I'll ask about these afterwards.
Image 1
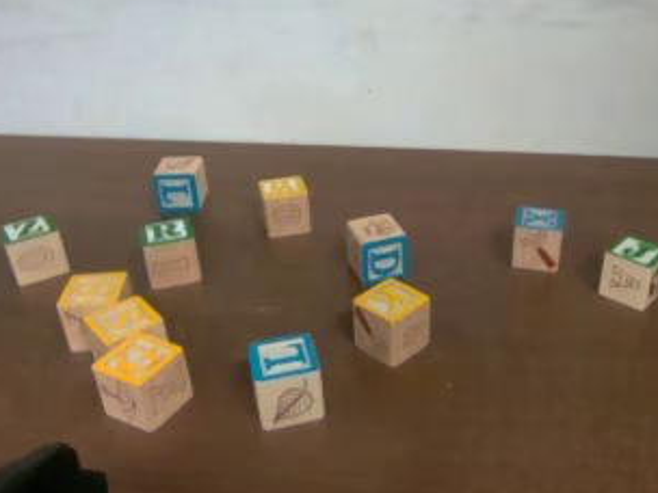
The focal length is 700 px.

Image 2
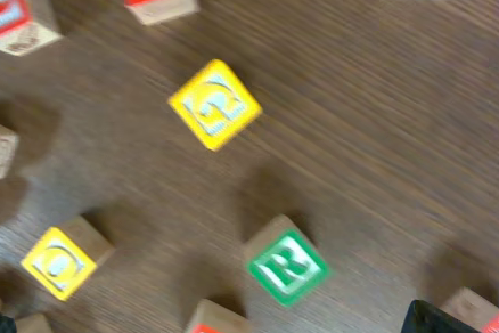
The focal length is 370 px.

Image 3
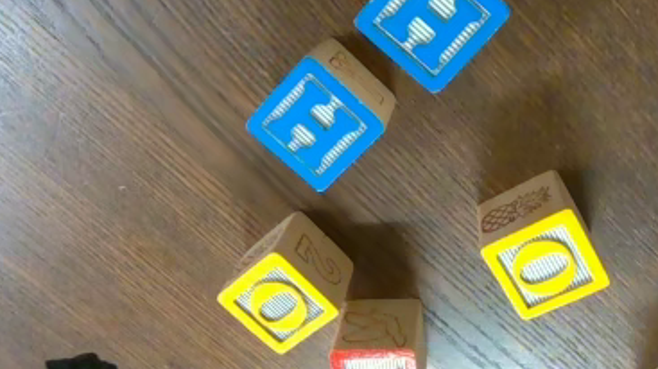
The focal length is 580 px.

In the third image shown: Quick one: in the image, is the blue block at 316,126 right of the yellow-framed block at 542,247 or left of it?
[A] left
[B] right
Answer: A
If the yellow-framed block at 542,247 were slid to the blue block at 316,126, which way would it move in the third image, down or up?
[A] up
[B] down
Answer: A
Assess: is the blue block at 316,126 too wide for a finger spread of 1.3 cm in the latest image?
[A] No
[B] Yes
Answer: B
